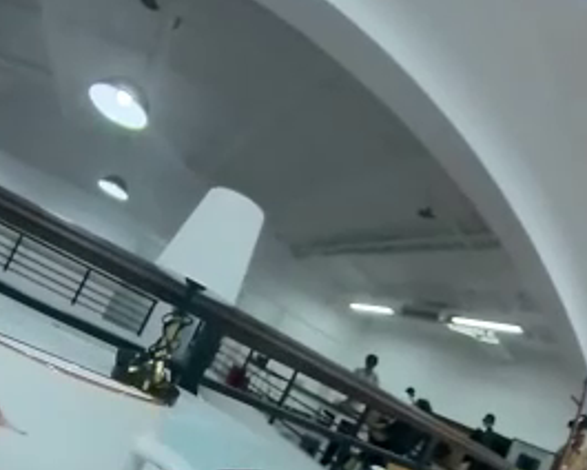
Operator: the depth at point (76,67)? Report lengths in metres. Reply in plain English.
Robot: Around 3.35 meters.
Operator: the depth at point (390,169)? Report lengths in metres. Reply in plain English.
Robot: Around 3.68 meters.
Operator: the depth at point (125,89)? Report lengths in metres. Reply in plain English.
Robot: Around 2.20 meters.
